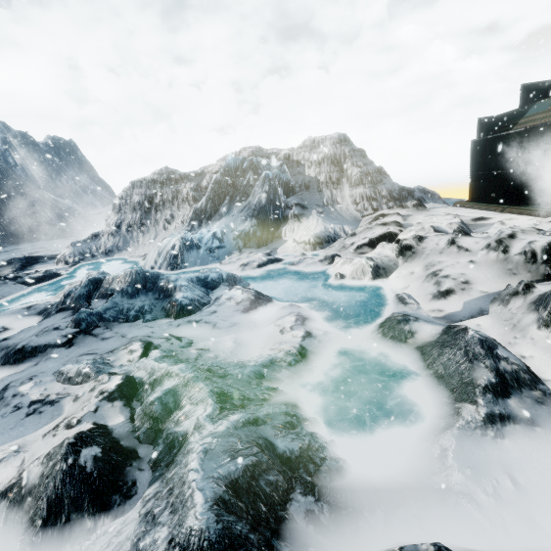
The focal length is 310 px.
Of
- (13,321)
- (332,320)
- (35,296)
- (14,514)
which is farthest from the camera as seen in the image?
(35,296)

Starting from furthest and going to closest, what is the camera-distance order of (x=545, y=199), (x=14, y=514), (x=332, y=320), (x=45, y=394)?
(x=545, y=199), (x=332, y=320), (x=45, y=394), (x=14, y=514)

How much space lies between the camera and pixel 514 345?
16.2 ft

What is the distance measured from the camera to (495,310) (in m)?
5.81

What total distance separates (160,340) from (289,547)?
4.65m

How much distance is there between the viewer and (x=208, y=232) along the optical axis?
15.9 metres

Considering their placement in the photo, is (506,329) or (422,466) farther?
(506,329)

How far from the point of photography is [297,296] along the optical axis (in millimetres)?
9403

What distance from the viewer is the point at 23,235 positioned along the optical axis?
3320 cm

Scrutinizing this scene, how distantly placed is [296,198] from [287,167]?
4.03 metres

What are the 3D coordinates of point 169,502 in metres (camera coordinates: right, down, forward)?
(-0.98, 2.09, 2.94)

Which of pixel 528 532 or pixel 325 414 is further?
pixel 325 414

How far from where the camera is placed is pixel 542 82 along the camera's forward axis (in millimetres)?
13367

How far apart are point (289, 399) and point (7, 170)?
46.9 m

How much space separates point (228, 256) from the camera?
45.9ft

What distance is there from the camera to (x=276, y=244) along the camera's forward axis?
1538 cm

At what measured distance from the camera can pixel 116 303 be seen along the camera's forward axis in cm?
834

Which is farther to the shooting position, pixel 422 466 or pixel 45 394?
pixel 45 394

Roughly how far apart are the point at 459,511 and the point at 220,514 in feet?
7.11

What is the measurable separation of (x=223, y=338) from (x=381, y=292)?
441 centimetres

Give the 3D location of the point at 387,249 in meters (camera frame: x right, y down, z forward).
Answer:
(3.50, -0.84, 9.80)

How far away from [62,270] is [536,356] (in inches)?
766

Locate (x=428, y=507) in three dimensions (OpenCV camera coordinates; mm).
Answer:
(1433, 2172, 2981)
